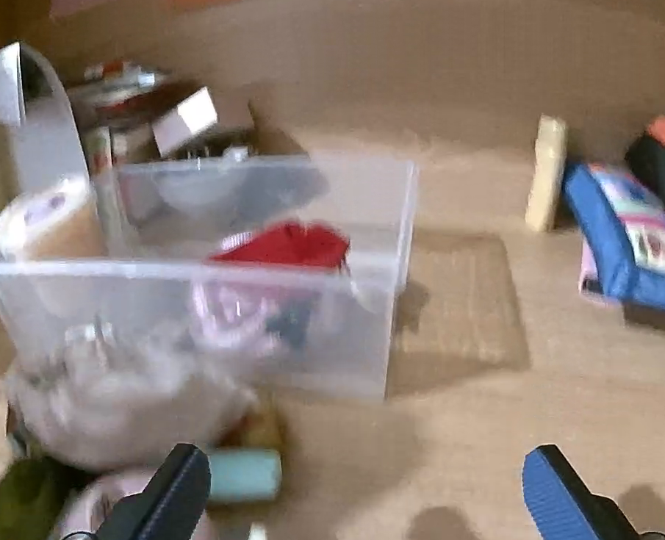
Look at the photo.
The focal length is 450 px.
(1) How far is the blue pouch seen at (651, 249) beyond pixel (242, 491) as seen from the camera? (in millimetres)
Solution: 71 mm.
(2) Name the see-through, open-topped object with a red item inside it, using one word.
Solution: Bin
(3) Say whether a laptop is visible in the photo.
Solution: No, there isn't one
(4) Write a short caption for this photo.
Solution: Assorted items on a wooden surface
(5) Camera distance of pixel (428, 472)? (in millimetres)
Solution: 180 mm.
